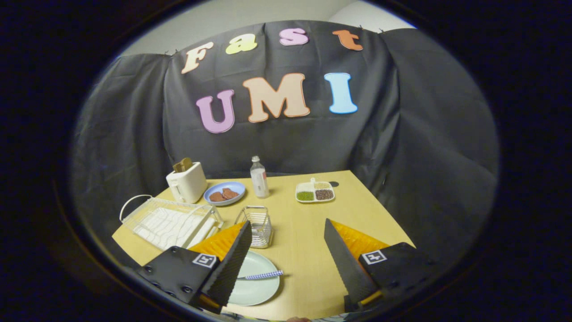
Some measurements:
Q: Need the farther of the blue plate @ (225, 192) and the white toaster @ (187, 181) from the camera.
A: The blue plate.
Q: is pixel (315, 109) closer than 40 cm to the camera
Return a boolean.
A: False
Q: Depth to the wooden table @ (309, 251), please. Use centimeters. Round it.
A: Maybe 32 cm.
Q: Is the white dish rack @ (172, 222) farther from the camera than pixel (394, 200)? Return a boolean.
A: False
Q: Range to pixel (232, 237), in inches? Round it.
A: Somewhere near 4 in.
